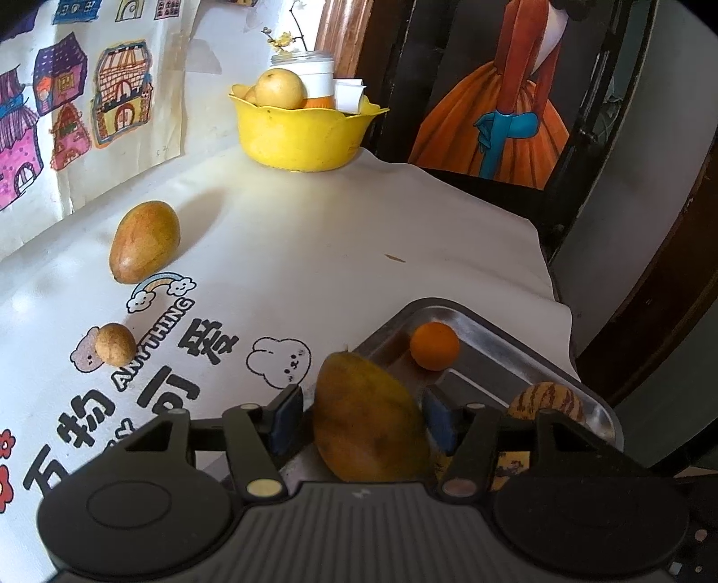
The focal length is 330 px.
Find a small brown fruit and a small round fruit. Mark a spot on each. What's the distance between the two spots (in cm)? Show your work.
Small brown fruit: at (146, 243), depth ≈ 20.0 cm
Small round fruit: at (435, 345), depth ≈ 21.4 cm
Difference across the image ≈ 21.6 cm
Depth difference = 21.4 - 20.0 = 1.4 cm
Straight-line distance = √(difference across the image² + depth difference²) = √(21.6² + 1.4²) = 21.6 cm
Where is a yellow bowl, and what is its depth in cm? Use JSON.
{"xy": [305, 140], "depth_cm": 35.2}
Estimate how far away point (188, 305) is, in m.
0.219
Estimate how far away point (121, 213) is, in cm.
27.5
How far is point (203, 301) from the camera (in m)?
0.225
